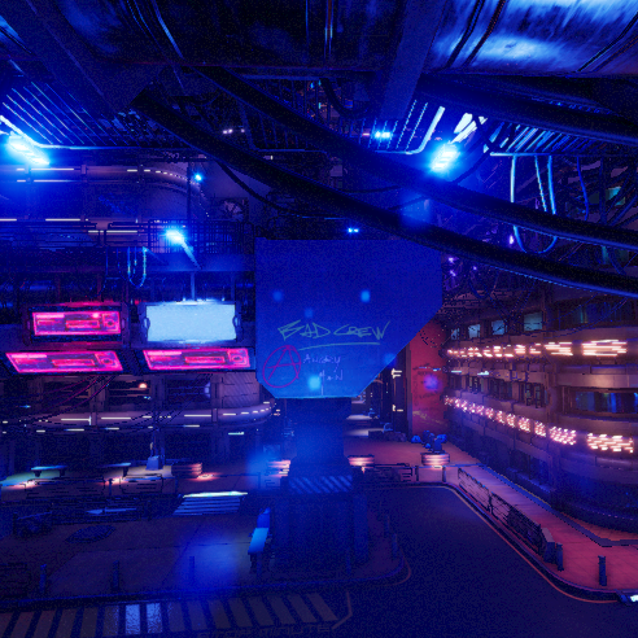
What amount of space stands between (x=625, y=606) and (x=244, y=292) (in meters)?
18.0

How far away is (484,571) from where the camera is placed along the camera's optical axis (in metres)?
16.6

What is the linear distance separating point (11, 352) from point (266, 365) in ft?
31.1

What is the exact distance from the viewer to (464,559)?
694 inches

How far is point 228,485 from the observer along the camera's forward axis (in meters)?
29.3

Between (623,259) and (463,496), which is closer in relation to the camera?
(623,259)

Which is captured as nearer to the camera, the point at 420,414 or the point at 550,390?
the point at 550,390

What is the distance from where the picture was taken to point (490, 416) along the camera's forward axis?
98.8 ft

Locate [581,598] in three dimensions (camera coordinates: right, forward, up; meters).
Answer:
(9.70, 14.36, -10.33)

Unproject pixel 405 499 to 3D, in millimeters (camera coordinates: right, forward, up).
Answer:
(5496, 25473, -11465)

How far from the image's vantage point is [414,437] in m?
41.2

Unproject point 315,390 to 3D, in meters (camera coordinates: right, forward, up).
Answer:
(-0.08, 15.85, -2.80)

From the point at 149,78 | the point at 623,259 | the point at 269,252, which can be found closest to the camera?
the point at 149,78

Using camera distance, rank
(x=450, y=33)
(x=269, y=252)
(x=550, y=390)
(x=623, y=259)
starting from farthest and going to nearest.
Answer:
(x=550, y=390)
(x=623, y=259)
(x=269, y=252)
(x=450, y=33)

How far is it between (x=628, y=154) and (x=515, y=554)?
17594 mm

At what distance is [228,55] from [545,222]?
2224 millimetres

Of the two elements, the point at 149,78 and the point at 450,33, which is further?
the point at 149,78

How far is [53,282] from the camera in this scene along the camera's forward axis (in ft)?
55.1

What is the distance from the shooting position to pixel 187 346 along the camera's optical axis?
16.3 meters

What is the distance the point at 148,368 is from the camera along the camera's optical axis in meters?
17.0

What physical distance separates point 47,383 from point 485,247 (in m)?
42.0

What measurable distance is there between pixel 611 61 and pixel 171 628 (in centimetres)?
1806

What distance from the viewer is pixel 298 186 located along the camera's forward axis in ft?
8.69
